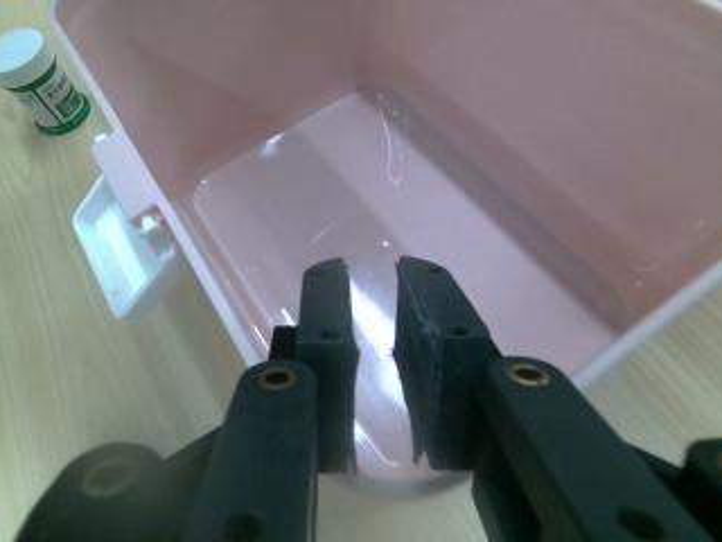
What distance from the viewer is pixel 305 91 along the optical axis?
0.285 m

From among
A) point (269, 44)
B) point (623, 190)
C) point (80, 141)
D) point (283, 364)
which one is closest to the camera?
point (283, 364)

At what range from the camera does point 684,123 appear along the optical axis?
193 millimetres

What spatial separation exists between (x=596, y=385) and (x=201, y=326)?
0.187 m

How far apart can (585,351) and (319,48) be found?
205mm

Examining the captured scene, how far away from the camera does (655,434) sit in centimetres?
20.9

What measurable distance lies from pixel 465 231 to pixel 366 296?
0.202 ft

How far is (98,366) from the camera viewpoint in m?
0.240

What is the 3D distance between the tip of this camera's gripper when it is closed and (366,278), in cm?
13.5

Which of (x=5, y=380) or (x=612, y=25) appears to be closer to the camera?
(x=612, y=25)

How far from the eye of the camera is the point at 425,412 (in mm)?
84

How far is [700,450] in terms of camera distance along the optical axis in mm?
61

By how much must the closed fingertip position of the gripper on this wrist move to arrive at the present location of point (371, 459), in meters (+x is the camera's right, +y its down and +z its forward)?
(0.003, 0.074, 0.096)

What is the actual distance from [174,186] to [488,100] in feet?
0.586

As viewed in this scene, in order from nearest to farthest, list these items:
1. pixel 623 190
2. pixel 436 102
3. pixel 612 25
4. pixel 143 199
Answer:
pixel 143 199 < pixel 612 25 < pixel 623 190 < pixel 436 102

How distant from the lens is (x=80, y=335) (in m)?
0.249

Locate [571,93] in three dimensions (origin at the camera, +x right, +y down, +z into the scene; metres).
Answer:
(0.093, -0.079, 0.223)

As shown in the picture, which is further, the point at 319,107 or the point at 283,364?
the point at 319,107

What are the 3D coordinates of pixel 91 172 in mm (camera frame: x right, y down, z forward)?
(-173, -63, 303)

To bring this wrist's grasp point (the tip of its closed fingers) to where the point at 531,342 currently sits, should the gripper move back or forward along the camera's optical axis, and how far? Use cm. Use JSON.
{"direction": "forward", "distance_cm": 11.3}

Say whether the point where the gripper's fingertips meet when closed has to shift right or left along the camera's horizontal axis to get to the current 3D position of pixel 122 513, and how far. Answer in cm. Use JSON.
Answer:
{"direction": "left", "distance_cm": 2.7}

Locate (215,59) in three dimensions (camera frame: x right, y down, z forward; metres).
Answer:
(-0.072, -0.104, 0.237)

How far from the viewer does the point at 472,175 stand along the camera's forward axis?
271 mm

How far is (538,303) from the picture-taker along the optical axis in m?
0.233

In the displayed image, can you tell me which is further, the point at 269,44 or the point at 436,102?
the point at 436,102

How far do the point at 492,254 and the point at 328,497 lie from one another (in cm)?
13.7

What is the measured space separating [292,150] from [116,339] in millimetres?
145
